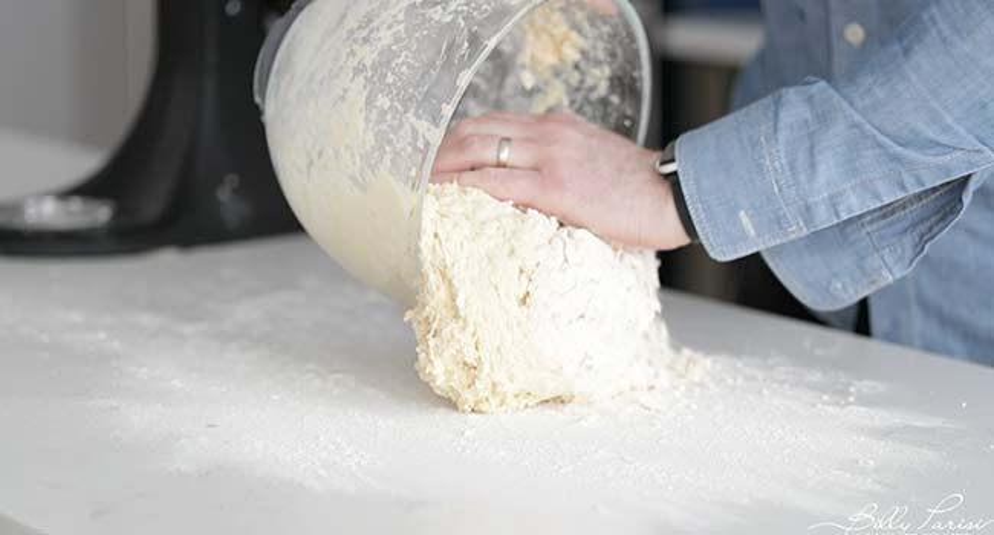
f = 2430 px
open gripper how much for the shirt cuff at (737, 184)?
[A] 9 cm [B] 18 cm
A
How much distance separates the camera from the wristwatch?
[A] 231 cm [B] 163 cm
B
